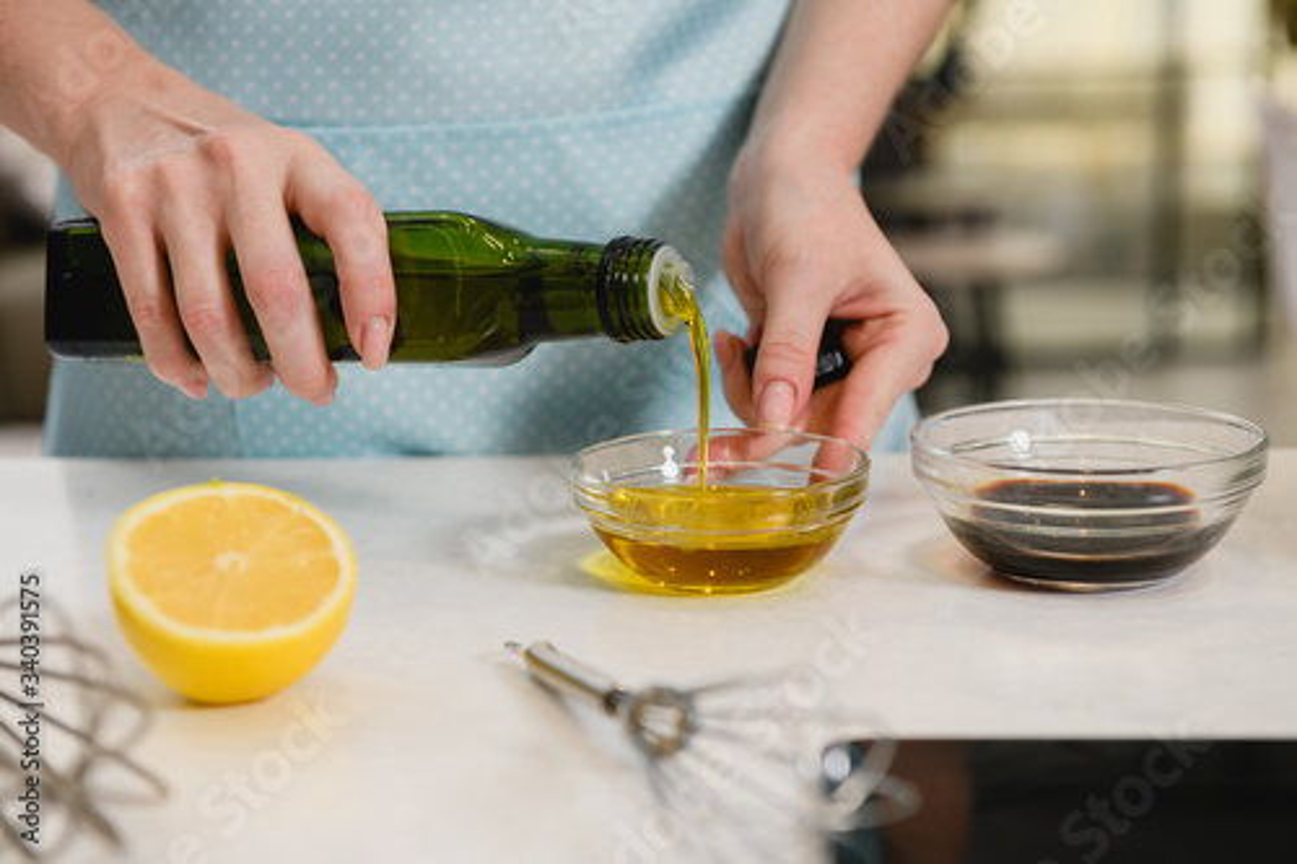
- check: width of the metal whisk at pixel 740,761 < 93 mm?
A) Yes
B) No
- A)
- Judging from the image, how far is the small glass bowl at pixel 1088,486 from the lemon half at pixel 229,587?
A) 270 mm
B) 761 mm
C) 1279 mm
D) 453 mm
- A)
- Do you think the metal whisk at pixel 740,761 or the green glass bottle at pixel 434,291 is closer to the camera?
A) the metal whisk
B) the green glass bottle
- A)
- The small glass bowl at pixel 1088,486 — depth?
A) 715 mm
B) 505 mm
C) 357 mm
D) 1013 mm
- A)
